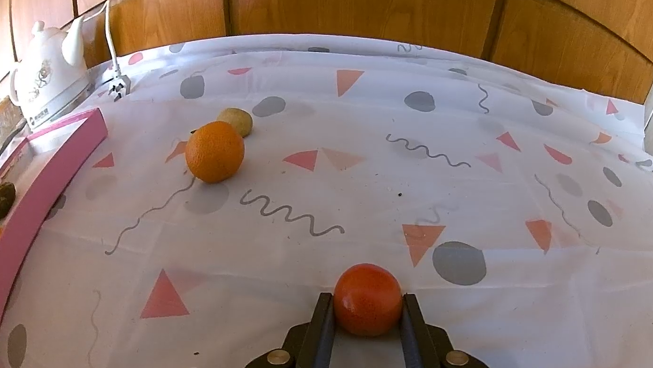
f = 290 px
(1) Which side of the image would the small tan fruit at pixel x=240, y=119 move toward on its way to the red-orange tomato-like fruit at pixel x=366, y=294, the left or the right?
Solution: right
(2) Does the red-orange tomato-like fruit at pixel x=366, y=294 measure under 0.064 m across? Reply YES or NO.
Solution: YES
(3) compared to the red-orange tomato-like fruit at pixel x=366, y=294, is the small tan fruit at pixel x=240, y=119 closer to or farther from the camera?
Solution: farther
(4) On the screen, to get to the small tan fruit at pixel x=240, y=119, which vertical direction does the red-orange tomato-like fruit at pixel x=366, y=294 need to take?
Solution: up
